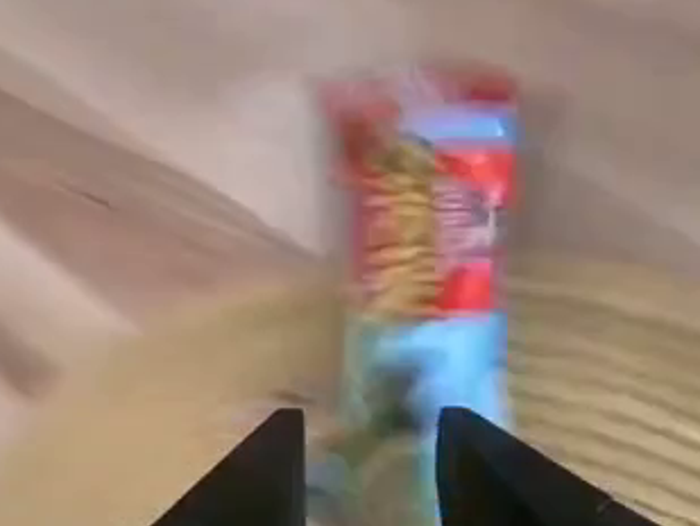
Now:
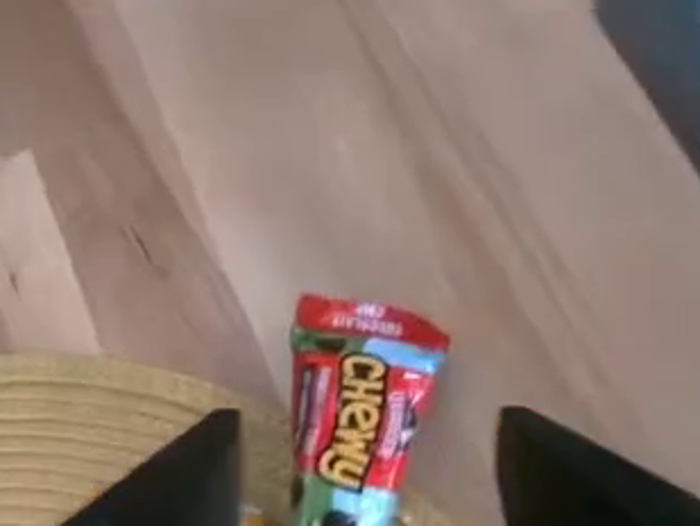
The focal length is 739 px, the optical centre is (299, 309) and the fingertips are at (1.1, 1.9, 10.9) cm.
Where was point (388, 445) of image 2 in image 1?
[453, 255]
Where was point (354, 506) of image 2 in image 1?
[439, 337]
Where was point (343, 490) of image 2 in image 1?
[417, 322]
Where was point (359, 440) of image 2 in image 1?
[412, 258]
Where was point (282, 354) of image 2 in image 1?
[311, 218]
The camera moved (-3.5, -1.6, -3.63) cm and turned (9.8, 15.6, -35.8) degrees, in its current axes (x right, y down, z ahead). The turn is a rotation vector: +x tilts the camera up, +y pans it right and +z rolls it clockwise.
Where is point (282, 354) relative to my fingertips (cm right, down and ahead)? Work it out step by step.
Same point in image 1: (311, 218)
Lens distortion: small
With the camera's turn undone = (311, 218) rotated by (-9.8, -15.6, 35.8) degrees = (133, 299)
Disparity in x = 133 − 282 = -149 px
Pixels from centre = 133 − 299 = -166 px
Depth = (focal length × move right − pixels from centre × move ahead) ÷ disparity = (739 × (-3.5) − (-166) × (-3.63)) ÷ (-149) = (-2586.5 − 602.58) ÷ (-149) = -3189.08 ÷ (-149) = 21.4 cm
Right of the camera = (x − centre x) × depth ÷ focal length = (282 − 299) × 21.4 ÷ 739 = -0.5 cm
Down from the camera = (y − centre y) × depth ÷ focal length = (354 − 309) × 21.4 ÷ 739 = 1.3 cm
Offset = (right, down, depth) − fingertips = (-0.5, 1.3, 21.4) − (1.1, 1.9, 10.9) = (-1.6, -0.6, 10.5) cm
Between the fingers? no
